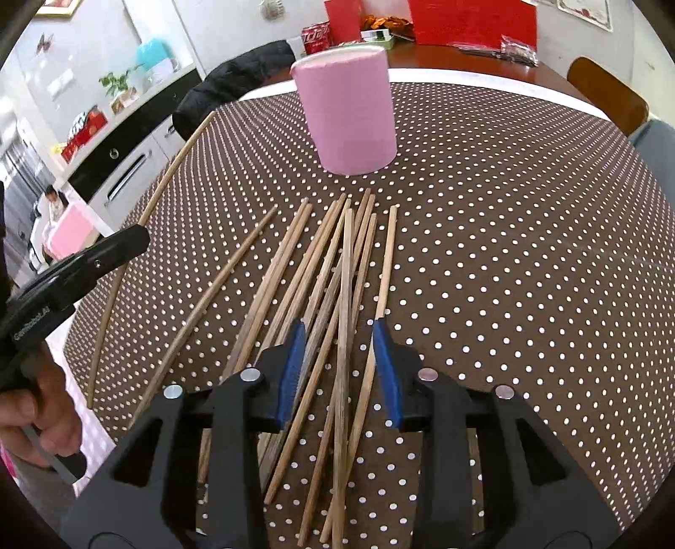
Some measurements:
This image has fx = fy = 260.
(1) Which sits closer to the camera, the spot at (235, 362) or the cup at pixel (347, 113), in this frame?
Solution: the spot at (235, 362)
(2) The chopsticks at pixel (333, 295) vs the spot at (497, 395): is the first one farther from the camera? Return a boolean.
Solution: true
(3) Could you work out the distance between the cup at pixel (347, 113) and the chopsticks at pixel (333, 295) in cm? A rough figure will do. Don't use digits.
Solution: fourteen centimetres
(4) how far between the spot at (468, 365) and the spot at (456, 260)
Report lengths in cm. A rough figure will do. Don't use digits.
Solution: seven centimetres
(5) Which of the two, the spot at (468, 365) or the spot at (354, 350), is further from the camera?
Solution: the spot at (354, 350)
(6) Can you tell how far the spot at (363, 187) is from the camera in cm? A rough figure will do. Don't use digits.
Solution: twenty-two centimetres
